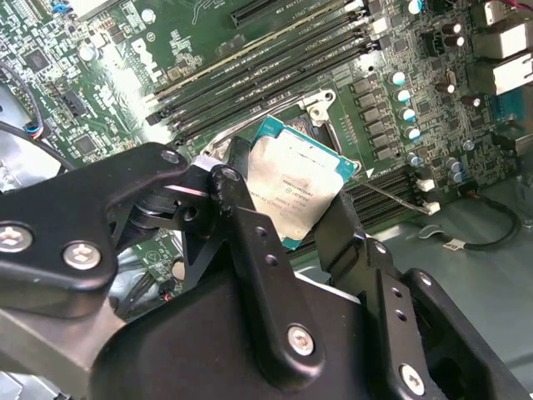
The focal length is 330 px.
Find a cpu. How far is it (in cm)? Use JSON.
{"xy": [293, 187], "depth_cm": 14.7}
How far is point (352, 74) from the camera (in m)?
0.22
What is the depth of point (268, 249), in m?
0.08
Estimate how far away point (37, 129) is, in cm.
21.1
